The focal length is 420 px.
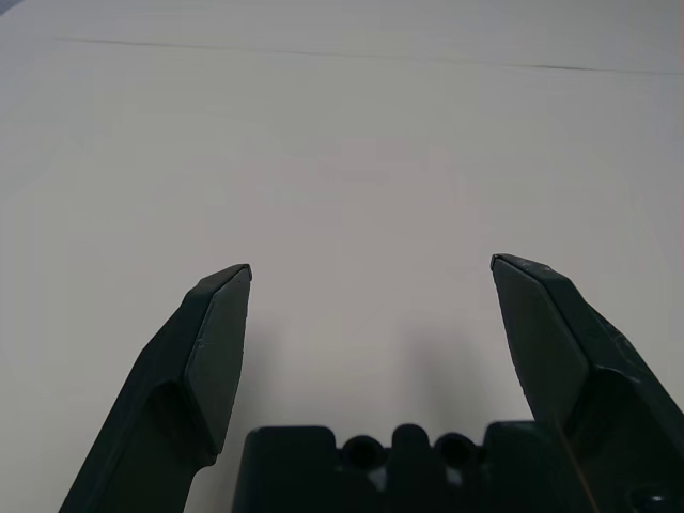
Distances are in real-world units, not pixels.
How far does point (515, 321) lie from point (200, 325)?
77 mm

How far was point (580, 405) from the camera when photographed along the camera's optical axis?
0.079 m

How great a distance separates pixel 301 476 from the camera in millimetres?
62

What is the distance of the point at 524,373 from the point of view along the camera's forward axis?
103mm

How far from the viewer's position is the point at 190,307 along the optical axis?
0.094m

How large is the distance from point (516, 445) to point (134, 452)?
6.0cm

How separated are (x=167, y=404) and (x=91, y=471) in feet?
0.056

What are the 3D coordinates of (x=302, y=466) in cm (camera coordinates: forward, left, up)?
(6.3, 0.6, -3.1)

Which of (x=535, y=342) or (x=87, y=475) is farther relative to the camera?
(x=535, y=342)

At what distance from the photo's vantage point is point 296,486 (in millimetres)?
61

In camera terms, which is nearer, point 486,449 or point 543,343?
point 486,449

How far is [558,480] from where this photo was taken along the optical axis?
0.058 meters

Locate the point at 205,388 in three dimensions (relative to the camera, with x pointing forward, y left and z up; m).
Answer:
(0.086, 0.028, -0.026)

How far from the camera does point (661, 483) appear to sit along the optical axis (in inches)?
2.53

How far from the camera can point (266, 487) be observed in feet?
0.200

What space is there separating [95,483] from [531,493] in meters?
0.062

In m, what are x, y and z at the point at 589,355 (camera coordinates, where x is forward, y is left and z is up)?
(0.077, -0.045, -0.018)

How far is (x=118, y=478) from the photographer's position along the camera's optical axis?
0.063m
